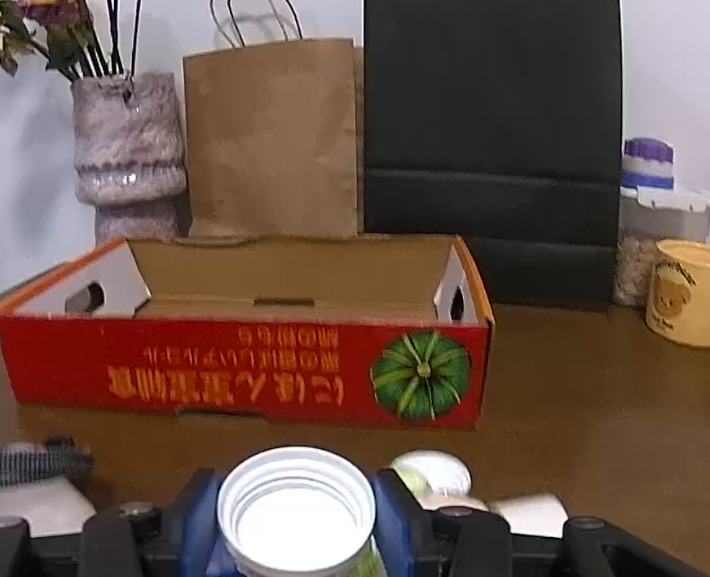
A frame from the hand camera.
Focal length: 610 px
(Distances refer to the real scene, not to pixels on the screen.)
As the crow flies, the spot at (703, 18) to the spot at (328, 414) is 63 centimetres.
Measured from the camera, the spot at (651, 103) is 63 centimetres away.
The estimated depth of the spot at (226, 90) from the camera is 66 centimetres.
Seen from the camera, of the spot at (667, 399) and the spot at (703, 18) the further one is the spot at (703, 18).
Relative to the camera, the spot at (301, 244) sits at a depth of 57 centimetres.
